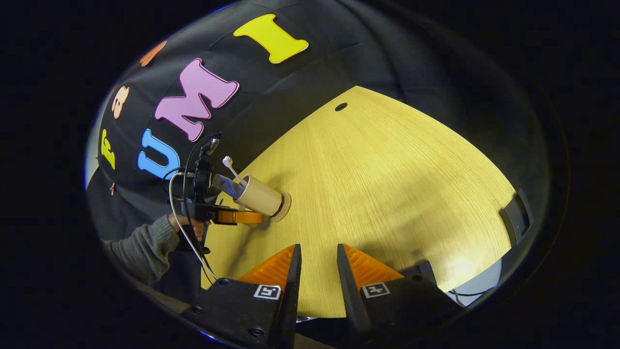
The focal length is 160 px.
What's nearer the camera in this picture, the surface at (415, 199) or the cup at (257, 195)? the surface at (415, 199)
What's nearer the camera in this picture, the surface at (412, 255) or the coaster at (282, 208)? the surface at (412, 255)
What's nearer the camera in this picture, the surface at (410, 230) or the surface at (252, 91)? the surface at (410, 230)
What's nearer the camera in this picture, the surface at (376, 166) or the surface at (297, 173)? the surface at (376, 166)
